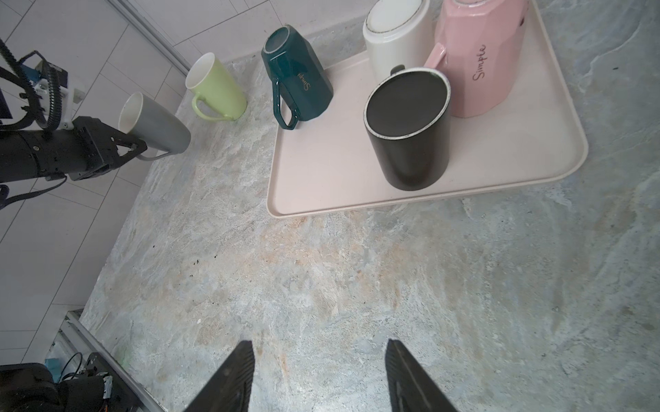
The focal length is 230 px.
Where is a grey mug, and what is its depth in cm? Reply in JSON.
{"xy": [147, 122], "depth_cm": 41.2}
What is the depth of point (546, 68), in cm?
27.5
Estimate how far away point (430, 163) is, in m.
0.252
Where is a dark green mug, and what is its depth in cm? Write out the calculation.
Location: (294, 69)
Edge pixels: (272, 85), (319, 61)
Apparent size = sqrt((319 - 272)^2 + (85 - 61)^2) = 53 px
Actual size: about 8.3 cm
Depth = focal length * actual size / apparent size = 230 * 8.3 / 53 = 36.0 cm
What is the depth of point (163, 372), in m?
0.395
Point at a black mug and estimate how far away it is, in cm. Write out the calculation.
Location: (406, 109)
Edge pixels: (366, 128), (449, 129)
Apparent size = sqrt((449 - 366)^2 + (129 - 128)^2) = 83 px
Actual size: about 8.1 cm
Depth = focal length * actual size / apparent size = 230 * 8.1 / 83 = 22.4 cm
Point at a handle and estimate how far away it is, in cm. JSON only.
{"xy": [289, 126], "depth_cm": 42.5}
